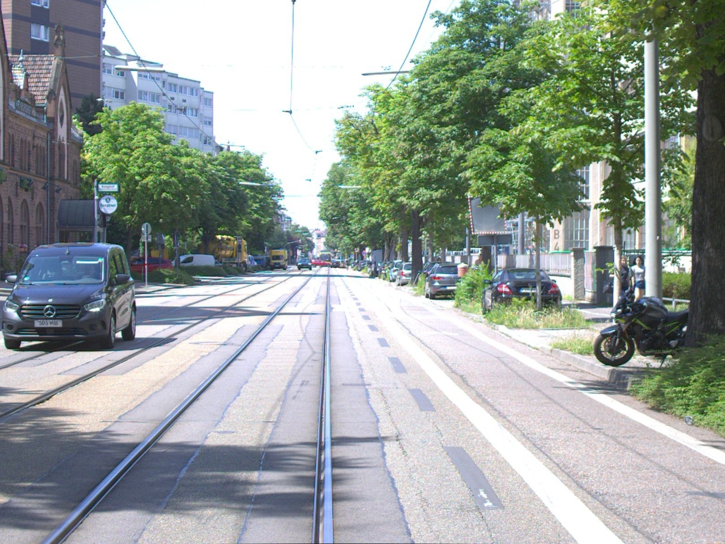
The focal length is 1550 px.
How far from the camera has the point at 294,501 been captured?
10007mm

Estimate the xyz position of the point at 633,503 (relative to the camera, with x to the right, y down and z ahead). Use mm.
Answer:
(1742, 1478, 10009)

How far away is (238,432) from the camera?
13.8 metres

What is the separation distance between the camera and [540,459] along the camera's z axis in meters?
12.3

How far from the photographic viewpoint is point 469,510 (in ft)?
31.5

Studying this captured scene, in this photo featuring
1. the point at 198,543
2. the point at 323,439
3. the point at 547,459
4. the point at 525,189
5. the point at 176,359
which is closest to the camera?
the point at 198,543

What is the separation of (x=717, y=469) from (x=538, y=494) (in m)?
2.51

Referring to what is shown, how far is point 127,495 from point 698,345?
11.6m

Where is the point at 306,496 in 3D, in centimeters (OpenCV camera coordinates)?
(-37, 145, 1015)

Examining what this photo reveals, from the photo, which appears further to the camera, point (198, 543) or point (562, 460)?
point (562, 460)

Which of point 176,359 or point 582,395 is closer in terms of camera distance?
point 582,395

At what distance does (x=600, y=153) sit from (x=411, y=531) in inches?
683

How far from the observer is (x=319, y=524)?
9.12 m

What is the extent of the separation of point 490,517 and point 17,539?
9.02 feet

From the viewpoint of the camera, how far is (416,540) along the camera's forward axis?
8537mm

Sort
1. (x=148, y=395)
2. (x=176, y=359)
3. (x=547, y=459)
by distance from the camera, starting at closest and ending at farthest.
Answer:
(x=547, y=459)
(x=148, y=395)
(x=176, y=359)

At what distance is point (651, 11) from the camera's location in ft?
75.3

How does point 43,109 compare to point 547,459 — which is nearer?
point 547,459

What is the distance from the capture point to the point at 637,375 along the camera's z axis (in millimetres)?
21218

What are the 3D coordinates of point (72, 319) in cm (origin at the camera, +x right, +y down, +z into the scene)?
(-481, 79, 2571)

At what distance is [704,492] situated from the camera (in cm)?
1085

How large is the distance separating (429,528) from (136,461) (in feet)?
11.7

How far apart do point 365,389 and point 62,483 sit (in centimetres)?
844
